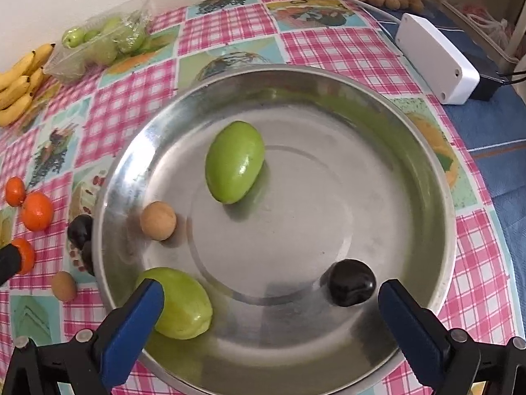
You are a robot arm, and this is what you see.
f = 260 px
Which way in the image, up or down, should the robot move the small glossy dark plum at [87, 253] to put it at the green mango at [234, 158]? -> Up
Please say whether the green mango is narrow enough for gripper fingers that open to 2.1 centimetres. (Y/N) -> N
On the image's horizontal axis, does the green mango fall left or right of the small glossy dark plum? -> Right
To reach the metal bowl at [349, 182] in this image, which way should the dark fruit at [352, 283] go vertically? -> Up
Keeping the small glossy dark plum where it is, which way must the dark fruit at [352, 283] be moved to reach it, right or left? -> Left
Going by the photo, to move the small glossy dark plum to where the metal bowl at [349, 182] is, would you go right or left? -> Right
